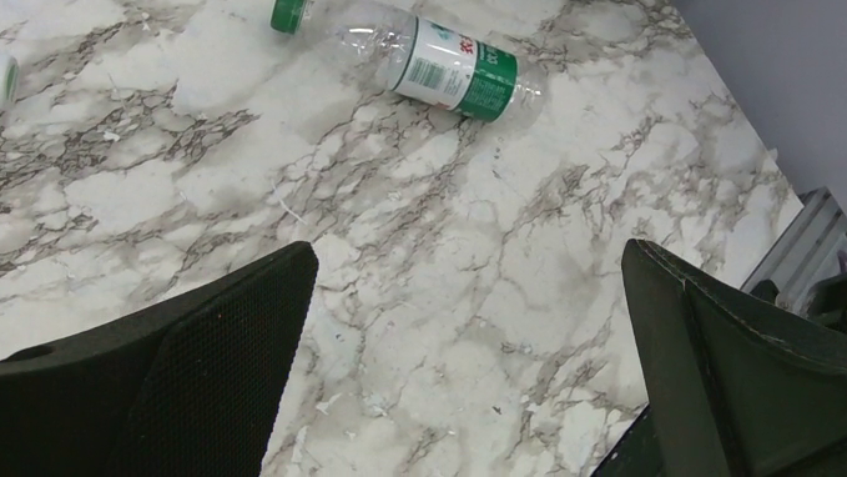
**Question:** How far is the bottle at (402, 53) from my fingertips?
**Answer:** About 30.5 centimeters.

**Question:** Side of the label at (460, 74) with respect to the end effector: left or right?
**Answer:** Left.

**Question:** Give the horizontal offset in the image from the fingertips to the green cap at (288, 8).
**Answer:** 13.9 centimeters to the left.

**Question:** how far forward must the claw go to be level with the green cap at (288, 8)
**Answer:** About 26.8 centimeters.

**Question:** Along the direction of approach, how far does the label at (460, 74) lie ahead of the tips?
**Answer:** About 26.1 centimeters.

